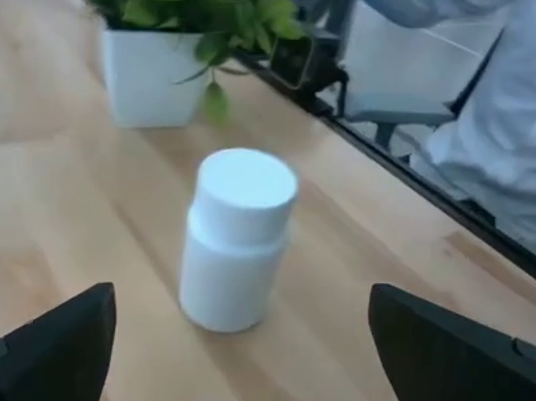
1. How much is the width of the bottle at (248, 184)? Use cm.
3.6
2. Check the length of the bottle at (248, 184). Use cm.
7.8
